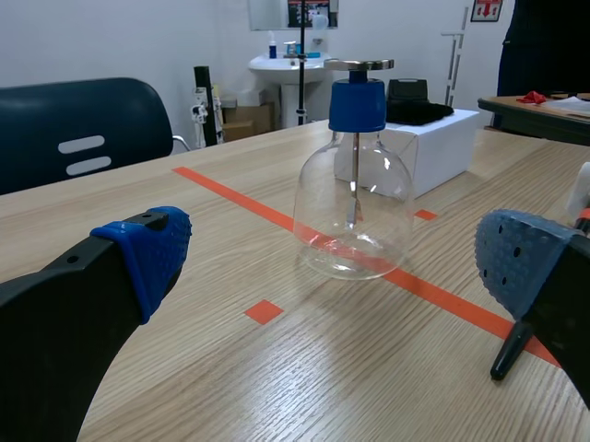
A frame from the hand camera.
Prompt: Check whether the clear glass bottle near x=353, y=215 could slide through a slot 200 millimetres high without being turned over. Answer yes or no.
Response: Yes

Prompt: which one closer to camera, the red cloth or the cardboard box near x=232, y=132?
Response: The red cloth

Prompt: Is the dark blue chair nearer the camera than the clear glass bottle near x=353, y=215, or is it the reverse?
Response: The clear glass bottle

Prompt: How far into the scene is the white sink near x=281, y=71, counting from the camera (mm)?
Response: Roughly 2207 millimetres

